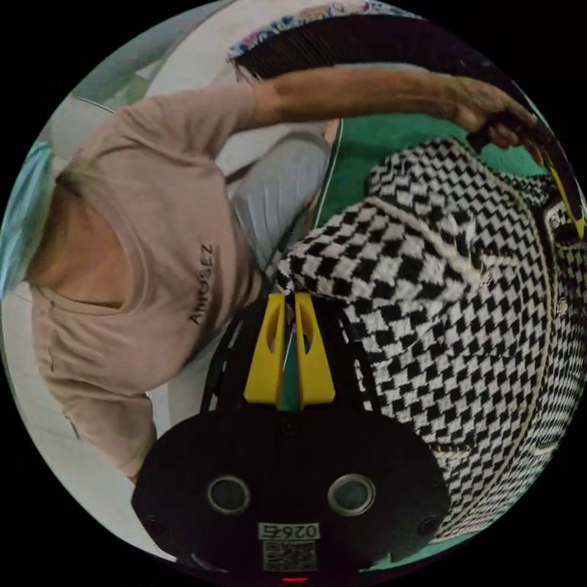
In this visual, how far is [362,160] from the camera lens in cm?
25.1

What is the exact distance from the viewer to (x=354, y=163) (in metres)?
0.258
